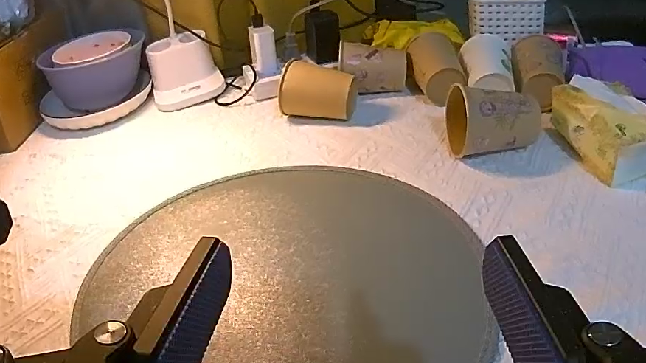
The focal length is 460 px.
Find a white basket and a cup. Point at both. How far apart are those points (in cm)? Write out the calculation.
White basket: at (512, 20), depth ≈ 55.6 cm
Cup: at (483, 120), depth ≈ 40.8 cm
Difference in the image plane ≈ 15.7 cm
Depth difference = 55.6 - 40.8 = 14.8 cm
Total distance = √(difference in the image plane² + depth difference²) = √(15.7² + 14.8²) = 21.6 cm
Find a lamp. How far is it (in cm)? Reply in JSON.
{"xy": [184, 77], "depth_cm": 60.9}
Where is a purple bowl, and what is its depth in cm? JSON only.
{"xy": [86, 87], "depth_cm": 51.9}
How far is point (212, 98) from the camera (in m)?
0.603
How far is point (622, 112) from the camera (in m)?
0.374
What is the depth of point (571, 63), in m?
0.542
